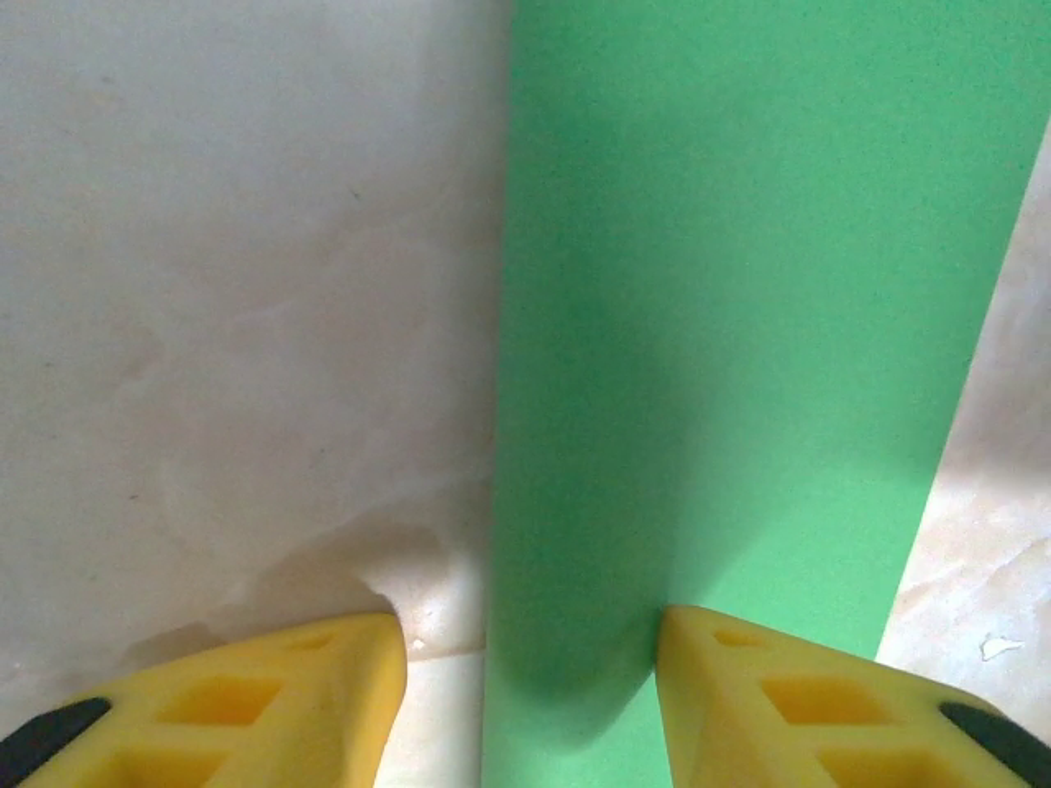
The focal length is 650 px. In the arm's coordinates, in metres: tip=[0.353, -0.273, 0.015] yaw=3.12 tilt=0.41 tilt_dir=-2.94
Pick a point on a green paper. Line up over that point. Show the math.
Green paper: pixel (575, 657)
Going straight down, the gripper lands at: (516, 629)
Error right in the picture ≈ 0.009 m
Error up in the picture ≈ -0.008 m
Picture right, in the arm's axes = (cos(yaw), sin(yaw)) = (cos(3.12), sin(3.12)) = (-1.000, 0.022)
Picture up, in the arm's axes = (-sin(yaw), cos(yaw)) = (-0.022, -1.000)
Move = error right · picture right + error up · picture up = 0.009 · (-1.000, 0.022) + (-0.008) · (-0.022, -1.000) = (-0.009, 0.008) m
Goal = tip + move = (0.353, -0.273) + (-0.009, 0.008) = (0.344, -0.265) m
Length of the move = √((-0.009)² + 0.008²) = 0.012 m
Lined up already (within 0.02 m)? 0.012 < 0.02, so yes
